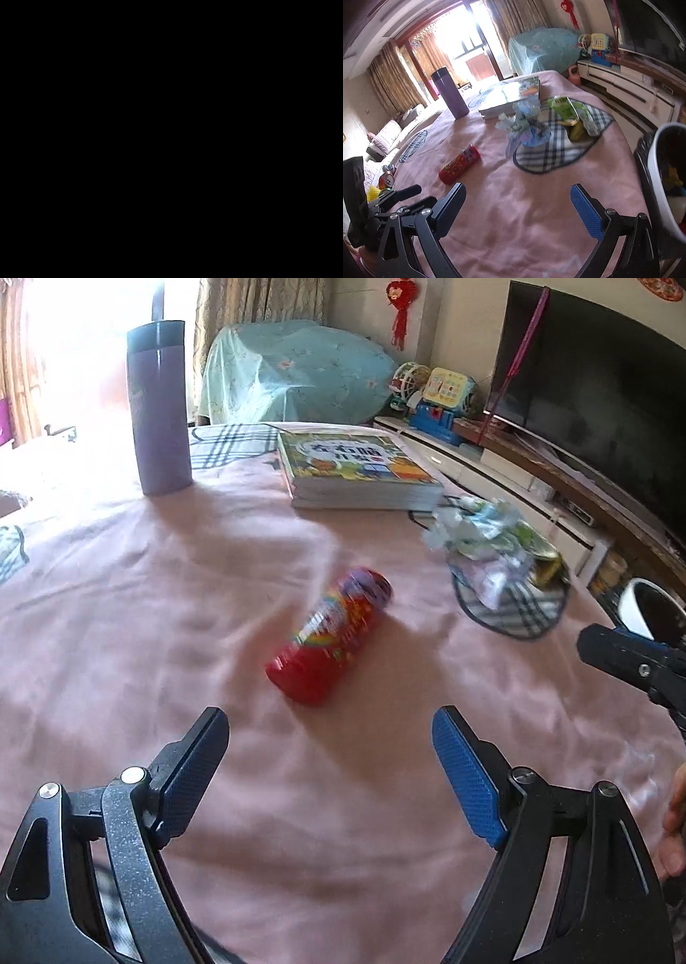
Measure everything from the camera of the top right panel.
**Question:** What distance separates the spot at pixel (455, 64) from the camera?
**Answer:** 281.2 cm

**Question:** Where along the depth axis is the spot at pixel (457, 117), counting from the camera?
**Answer:** 43.5 cm

**Question:** The spot at pixel (493, 75) vs the spot at pixel (472, 137), which is nearer the lens?
**Answer:** the spot at pixel (472, 137)

**Question:** How much is the distance from the spot at pixel (472, 137) to the spot at pixel (528, 246)?
**Answer:** 25.8 cm

**Question:** The spot at pixel (533, 111) and the spot at pixel (483, 127): how much farther off is the second one?
**Answer:** 12.9 cm

